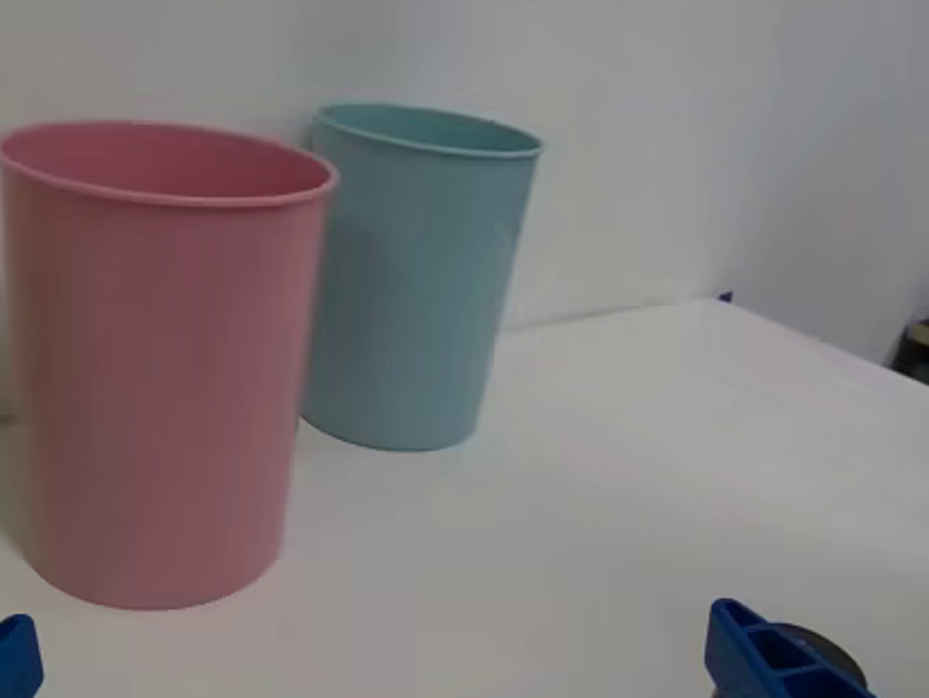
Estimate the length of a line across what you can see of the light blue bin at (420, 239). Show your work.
True span: about 26.5 cm
Edge pixels: (365, 445), (432, 111)
Span in the image = sqrt((432 - 365)^2 + (445 - 111)^2) = 341 px
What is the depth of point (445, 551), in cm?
54.8
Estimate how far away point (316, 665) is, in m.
0.446
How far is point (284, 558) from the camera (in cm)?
52.1
